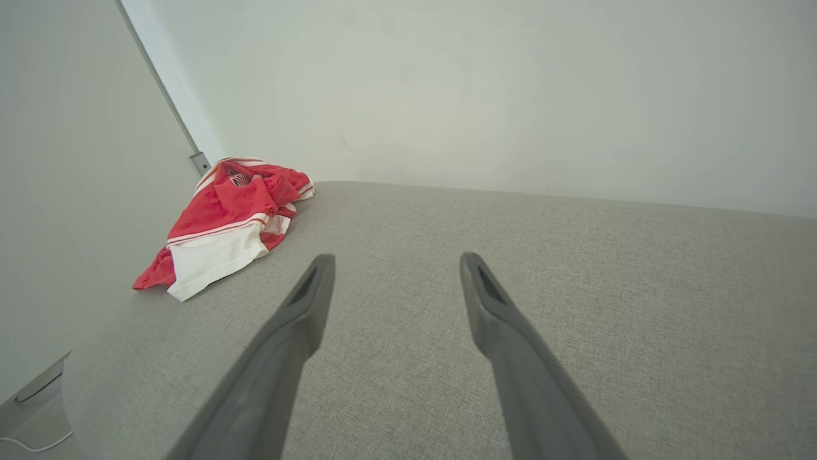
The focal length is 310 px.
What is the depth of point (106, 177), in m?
0.796
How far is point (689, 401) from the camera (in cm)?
16.7
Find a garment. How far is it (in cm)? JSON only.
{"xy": [231, 225], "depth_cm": 41.8}
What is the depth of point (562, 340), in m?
0.213
